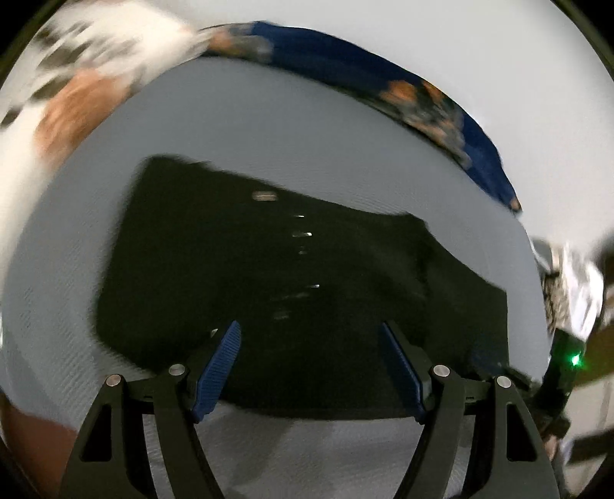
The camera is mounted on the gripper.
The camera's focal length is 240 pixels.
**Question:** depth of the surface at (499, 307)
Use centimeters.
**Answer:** 32.1 cm

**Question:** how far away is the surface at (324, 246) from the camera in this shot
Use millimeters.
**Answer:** 220 mm

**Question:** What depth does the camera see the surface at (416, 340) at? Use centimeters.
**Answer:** 22.2 cm

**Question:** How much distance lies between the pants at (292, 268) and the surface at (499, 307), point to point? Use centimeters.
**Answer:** 39.2 cm

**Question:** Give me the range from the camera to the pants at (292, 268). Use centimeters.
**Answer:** 19.9 cm

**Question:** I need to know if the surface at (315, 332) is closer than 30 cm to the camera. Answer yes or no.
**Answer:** yes

